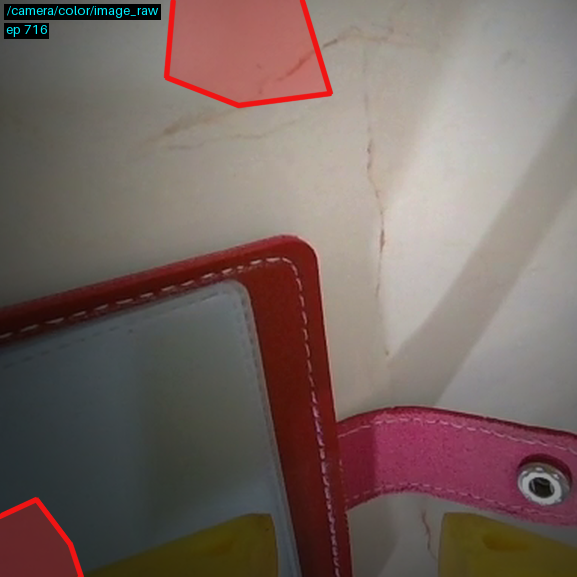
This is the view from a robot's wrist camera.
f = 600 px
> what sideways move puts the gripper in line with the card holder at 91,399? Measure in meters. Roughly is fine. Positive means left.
+0.04
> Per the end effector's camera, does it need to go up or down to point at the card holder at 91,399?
up
